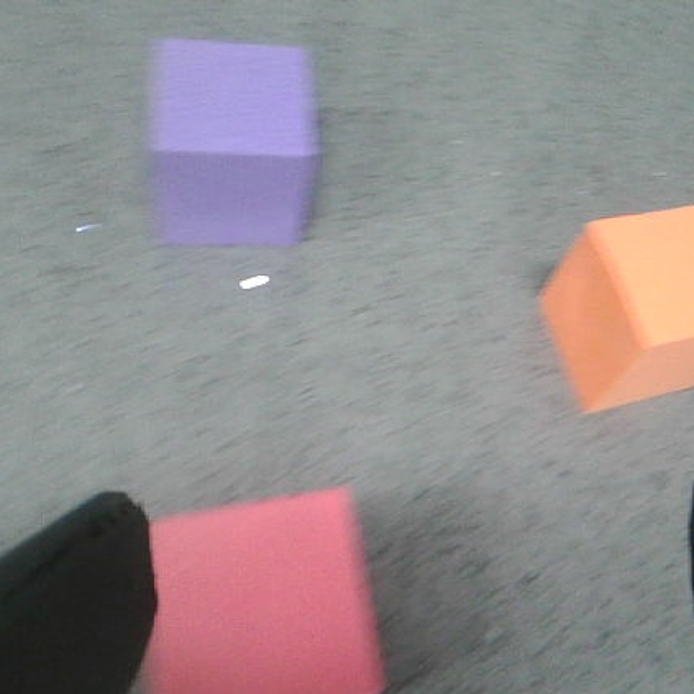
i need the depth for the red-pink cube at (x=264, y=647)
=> 8.9 in
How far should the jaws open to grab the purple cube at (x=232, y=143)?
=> 2.5 in
